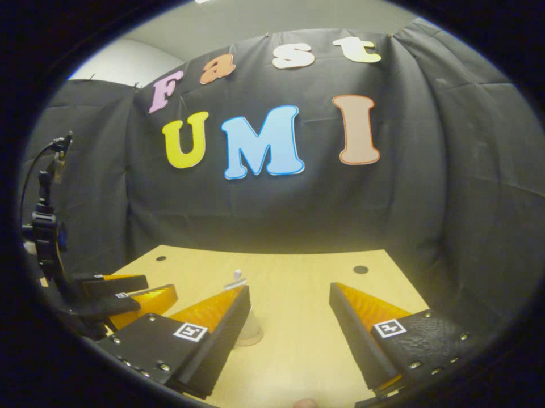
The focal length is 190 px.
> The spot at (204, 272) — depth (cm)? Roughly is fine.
~60 cm
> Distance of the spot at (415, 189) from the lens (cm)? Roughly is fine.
~53 cm
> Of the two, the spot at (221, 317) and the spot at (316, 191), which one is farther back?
the spot at (316, 191)
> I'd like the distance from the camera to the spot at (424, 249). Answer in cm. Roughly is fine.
~53 cm
